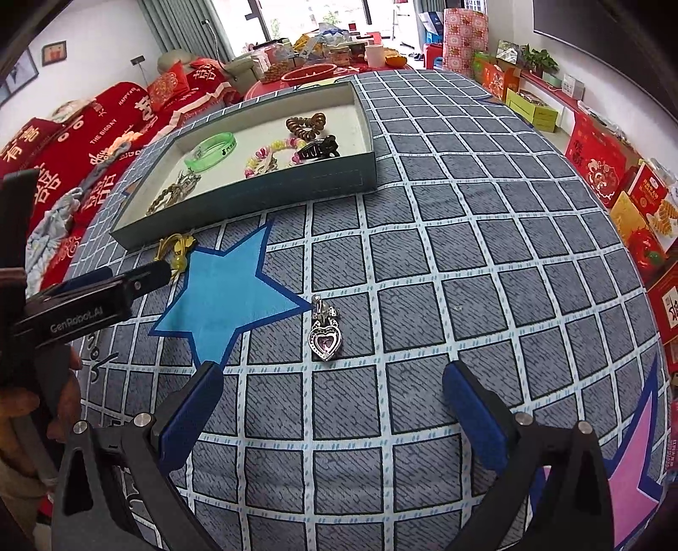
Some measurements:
Input: If you faced the camera, which of your ears, right or left, would be nearer to the blue star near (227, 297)?
(A) left
(B) right
Output: (B)
Input: Which way, right or left, is the correct direction to pan the camera to centre the blue star?
(A) left
(B) right
Output: (A)
